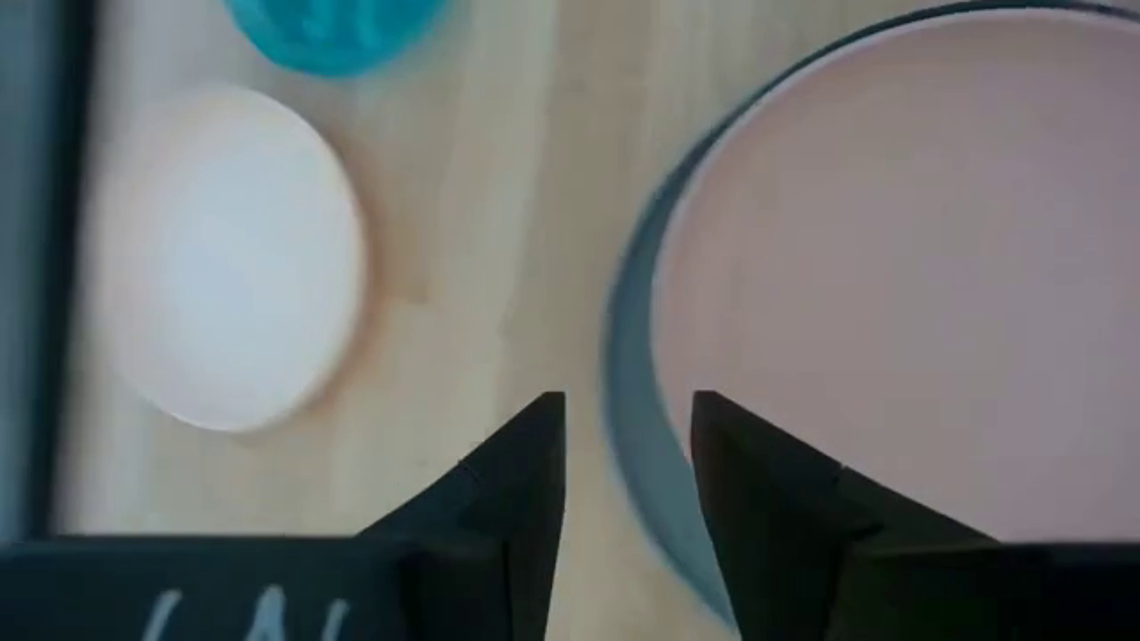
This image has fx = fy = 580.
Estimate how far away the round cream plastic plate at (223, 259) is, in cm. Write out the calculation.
Real size ~ 19.2 cm
Edges: (192, 424), (267, 96)
Size in pixels = sqrt((267 - 192)**2 + (424 - 96)**2) = 336 px
Depth = focal length * real size / size in pixels = 580 * 19.2 / 336 = 33.1 cm
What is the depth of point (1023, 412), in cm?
19.8
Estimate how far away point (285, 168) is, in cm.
31.6
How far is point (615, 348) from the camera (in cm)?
25.0
